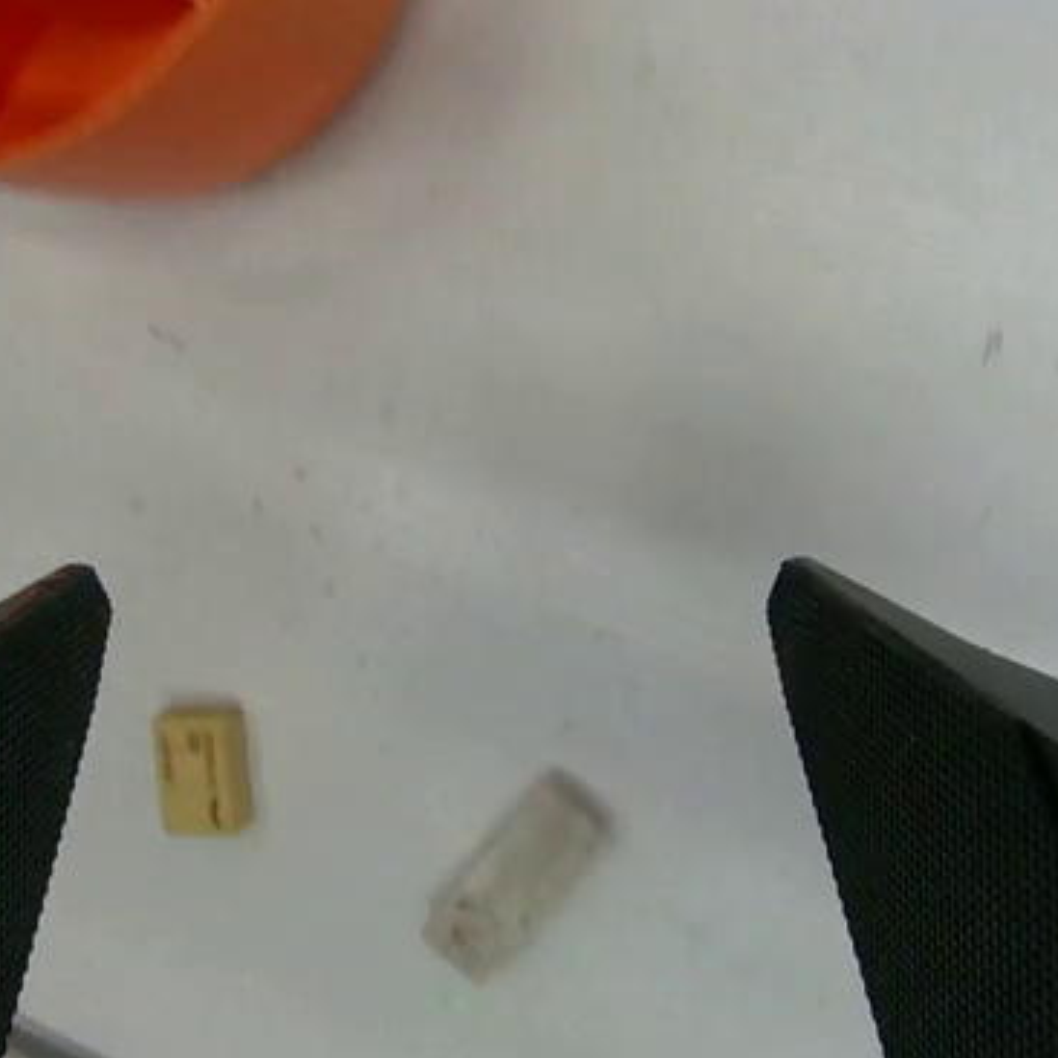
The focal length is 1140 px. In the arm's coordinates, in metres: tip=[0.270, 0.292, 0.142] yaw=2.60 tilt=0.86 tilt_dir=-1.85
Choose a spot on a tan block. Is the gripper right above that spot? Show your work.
Tan block: at (203, 770)
Where the gripper would land: (608, 474)
Error right in the picture ≈ -0.106 m
Error up in the picture ≈ -0.080 m
Picture right, in the arm's axes = (cos(yaw), sin(yaw)) = (cos(2.60), sin(2.60)) = (-0.857, 0.516)
Picture up, in the arm's axes = (-sin(yaw), cos(yaw)) = (-0.516, -0.857)
Move = error right * picture right + error up * picture up = -0.106 * (-0.857, 0.516) + (-0.080) * (-0.516, -0.857) = (0.132, 0.014) m
Target = tip + move = (0.270, 0.292) + (0.132, 0.014) = (0.402, 0.306) m
Distance to move = sqrt(0.132^2 + 0.014^2) = 0.133 m
Lined up (within 0.02 m)? 0.133 >= 0.02, so no
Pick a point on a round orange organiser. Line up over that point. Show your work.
Round orange organiser: at (224, 39)
Where the gripper would land: (608, 474)
Error right in the picture ≈ -0.059 m
Error up in the picture ≈ 0.088 m
Picture right, in the arm's axes = (cos(yaw), sin(yaw)) = (cos(2.60), sin(2.60)) = (-0.857, 0.516)
Picture up, in the arm's axes = (-sin(yaw), cos(yaw)) = (-0.516, -0.857)
Move = error right * picture right + error up * picture up = -0.059 * (-0.857, 0.516) + 0.088 * (-0.516, -0.857) = (0.005, -0.106) m
Target = tip + move = (0.270, 0.292) + (0.005, -0.106) = (0.275, 0.186) m
Distance to move = sqrt(0.005^2 + (-0.106)^2) = 0.106 m
Already lined up (within 0.02 m)? 0.106 >= 0.02, so no
